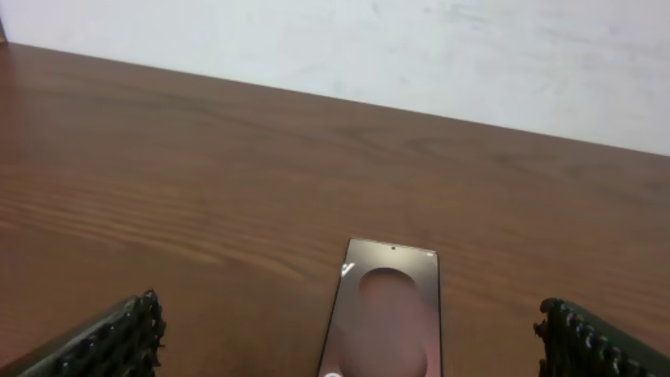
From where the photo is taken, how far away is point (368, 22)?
21.29 inches

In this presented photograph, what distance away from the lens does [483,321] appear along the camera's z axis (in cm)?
30.7

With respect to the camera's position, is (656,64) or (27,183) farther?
(656,64)

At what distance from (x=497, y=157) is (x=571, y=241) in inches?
6.06

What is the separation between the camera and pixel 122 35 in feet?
1.951

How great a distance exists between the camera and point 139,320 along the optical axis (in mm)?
89

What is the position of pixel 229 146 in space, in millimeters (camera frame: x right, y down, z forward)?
(-113, -46, 466)

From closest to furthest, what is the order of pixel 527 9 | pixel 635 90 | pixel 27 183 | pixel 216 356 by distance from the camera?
pixel 216 356 < pixel 27 183 < pixel 527 9 < pixel 635 90

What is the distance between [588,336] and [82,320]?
0.290m

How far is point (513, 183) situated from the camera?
1.554 feet

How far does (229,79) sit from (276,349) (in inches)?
17.31

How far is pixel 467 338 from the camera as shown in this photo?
294mm

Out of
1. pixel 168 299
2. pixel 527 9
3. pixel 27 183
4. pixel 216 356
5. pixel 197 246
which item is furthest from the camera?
pixel 527 9

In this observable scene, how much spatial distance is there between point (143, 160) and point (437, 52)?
0.381 metres

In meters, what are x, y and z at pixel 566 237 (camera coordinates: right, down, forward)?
(0.228, 0.048, 0.402)

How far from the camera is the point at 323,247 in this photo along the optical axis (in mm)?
353

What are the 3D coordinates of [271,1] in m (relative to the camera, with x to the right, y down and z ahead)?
(-0.082, -0.241, 0.542)

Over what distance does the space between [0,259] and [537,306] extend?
15.46 inches

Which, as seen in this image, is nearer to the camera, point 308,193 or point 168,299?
point 168,299

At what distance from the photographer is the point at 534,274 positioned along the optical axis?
35.3 centimetres

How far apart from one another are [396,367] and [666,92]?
56.3 centimetres

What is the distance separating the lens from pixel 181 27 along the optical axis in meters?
0.577

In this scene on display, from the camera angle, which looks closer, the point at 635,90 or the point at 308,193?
the point at 308,193
